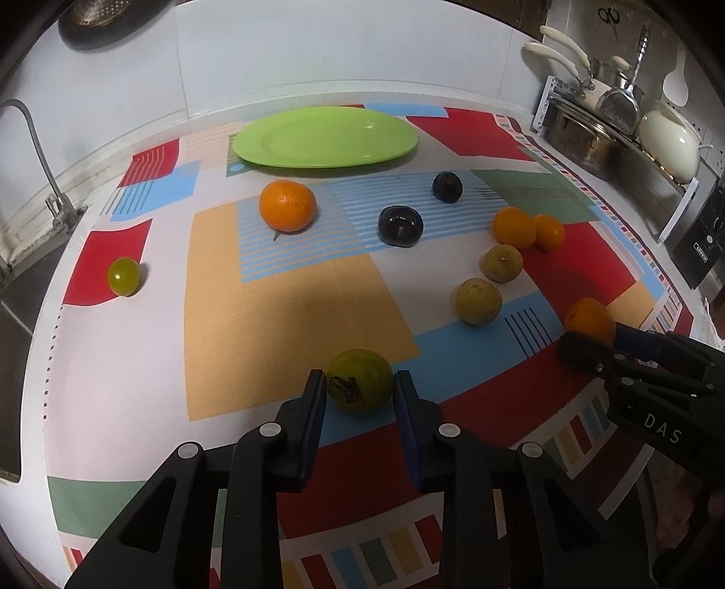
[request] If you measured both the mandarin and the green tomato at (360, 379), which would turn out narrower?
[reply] green tomato
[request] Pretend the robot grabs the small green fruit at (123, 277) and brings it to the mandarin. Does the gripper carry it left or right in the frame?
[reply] right
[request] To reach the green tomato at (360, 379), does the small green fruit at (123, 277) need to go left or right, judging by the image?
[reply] right
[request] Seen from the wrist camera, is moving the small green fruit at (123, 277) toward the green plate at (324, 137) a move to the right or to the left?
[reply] right
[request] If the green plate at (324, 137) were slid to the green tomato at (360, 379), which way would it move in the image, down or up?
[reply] down
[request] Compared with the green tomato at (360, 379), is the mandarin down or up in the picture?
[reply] up
